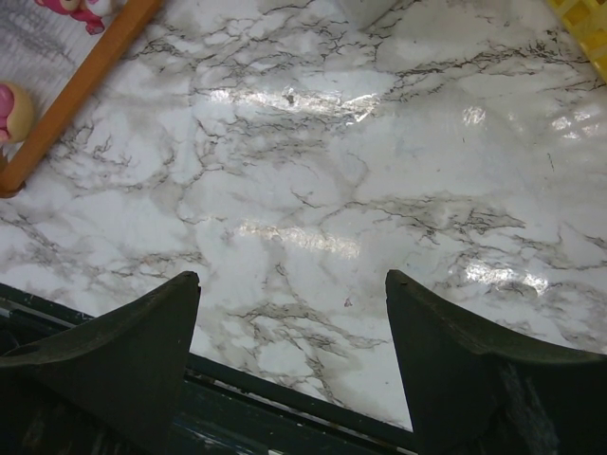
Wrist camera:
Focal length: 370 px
Before grasping the yellow basket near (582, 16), does the gripper need to go left? Write 1 for yes and 0 for no. 0
Is the yellow basket still farther away than 9 cm along the line the tool tip is pointing? Write 1 for yes and 0 for no. 1
